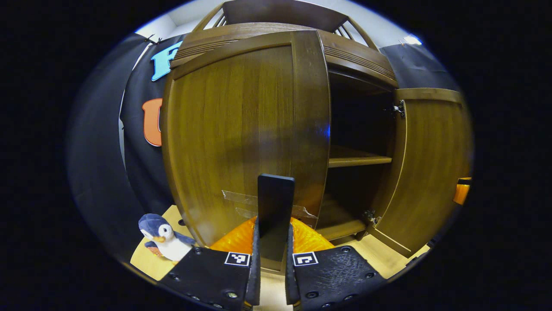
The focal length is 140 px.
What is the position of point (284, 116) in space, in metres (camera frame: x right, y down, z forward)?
(0.011, -0.049, 0.141)

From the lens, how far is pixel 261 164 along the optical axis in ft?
0.53

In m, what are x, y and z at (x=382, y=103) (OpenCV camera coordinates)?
(0.311, -0.175, 0.281)

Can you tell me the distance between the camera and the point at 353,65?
7.49 inches

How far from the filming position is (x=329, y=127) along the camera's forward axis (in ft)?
0.43

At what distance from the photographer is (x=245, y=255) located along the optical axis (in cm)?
6.6

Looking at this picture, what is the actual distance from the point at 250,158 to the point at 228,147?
0.03 meters

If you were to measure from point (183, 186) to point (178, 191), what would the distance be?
0.02 m

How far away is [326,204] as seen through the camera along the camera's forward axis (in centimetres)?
53.5

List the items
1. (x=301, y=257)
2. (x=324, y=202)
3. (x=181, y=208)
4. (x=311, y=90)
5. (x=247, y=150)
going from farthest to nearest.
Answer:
(x=324, y=202) > (x=181, y=208) > (x=247, y=150) > (x=311, y=90) > (x=301, y=257)

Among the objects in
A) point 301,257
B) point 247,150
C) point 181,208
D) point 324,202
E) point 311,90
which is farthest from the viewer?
point 324,202

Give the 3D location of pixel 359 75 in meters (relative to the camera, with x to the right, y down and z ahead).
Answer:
(0.183, -0.200, 0.205)

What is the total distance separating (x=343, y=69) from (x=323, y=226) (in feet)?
1.63

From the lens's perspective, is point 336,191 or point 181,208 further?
point 336,191

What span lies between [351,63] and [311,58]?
6.72 inches

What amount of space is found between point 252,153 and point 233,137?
3.3 centimetres

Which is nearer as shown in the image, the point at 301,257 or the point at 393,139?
the point at 301,257

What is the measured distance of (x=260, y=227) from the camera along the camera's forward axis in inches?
4.37

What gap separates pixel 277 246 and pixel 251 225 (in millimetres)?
39

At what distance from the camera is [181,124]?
0.581ft

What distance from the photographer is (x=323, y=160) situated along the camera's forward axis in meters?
0.14

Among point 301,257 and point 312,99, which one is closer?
point 301,257

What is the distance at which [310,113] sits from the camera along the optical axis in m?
0.13
